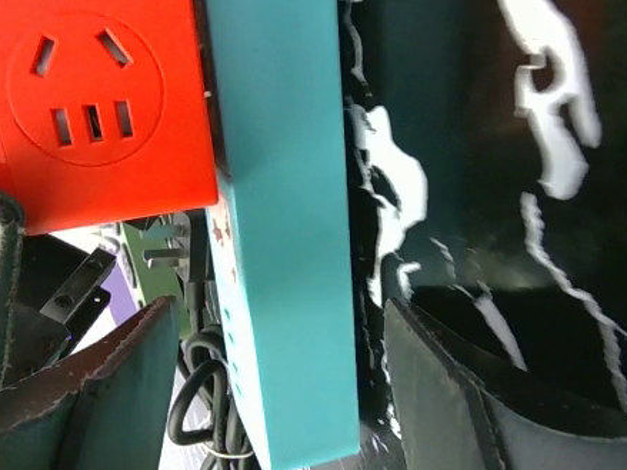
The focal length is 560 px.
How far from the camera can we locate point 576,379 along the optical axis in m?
0.105

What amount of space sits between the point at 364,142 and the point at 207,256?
0.150 metres

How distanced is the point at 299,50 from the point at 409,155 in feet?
0.114

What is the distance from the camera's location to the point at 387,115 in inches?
5.36

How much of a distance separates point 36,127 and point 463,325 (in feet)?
0.334

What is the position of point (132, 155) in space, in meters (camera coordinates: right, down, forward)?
(-0.039, -0.017, 0.117)

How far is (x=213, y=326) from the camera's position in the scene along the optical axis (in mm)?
288

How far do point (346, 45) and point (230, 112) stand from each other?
0.040m

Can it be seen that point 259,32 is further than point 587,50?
Yes

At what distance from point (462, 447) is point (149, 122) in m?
0.085

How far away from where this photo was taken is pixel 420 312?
0.130m

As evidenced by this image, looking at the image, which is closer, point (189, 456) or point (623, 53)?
point (623, 53)

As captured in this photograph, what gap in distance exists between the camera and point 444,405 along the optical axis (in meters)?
0.095

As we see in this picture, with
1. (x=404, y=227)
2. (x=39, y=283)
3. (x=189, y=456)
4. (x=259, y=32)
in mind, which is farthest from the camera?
(x=189, y=456)

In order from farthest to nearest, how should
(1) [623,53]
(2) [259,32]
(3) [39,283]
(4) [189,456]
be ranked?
(4) [189,456], (3) [39,283], (2) [259,32], (1) [623,53]

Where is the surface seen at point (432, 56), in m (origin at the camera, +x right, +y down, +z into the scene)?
(0.025, -0.037, 0.117)

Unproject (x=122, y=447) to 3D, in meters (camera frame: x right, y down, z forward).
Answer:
(-0.033, 0.037, 0.096)

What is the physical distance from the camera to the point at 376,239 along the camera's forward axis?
6.08 inches

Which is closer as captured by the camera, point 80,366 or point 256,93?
point 80,366

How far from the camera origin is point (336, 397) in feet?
0.560

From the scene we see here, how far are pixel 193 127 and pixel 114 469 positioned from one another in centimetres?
6.8

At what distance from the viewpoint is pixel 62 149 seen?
112 mm

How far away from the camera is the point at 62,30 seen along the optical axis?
0.104 metres
